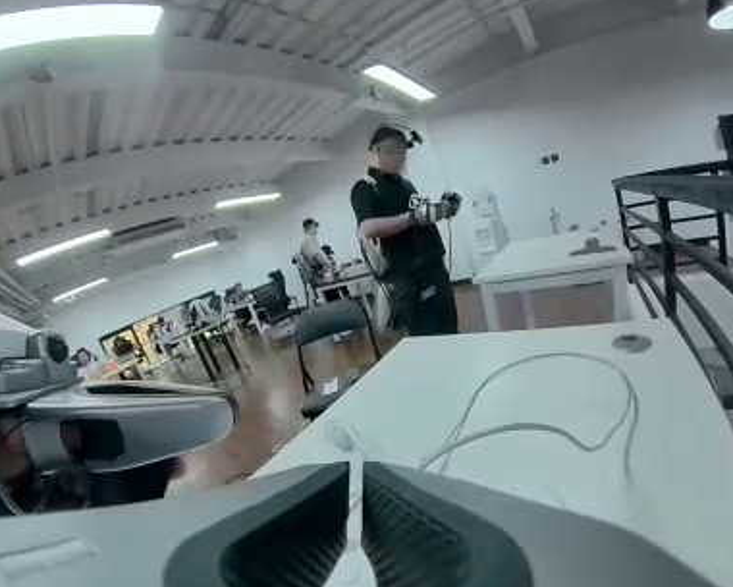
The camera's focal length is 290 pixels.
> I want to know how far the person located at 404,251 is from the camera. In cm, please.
around 138.6 cm
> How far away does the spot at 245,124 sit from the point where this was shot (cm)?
around 311.5 cm
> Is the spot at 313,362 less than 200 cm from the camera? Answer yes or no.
no
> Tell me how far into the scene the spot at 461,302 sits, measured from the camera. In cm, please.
around 343.5 cm
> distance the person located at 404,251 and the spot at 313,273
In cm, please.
around 222.3 cm
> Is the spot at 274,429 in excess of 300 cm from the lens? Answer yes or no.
no
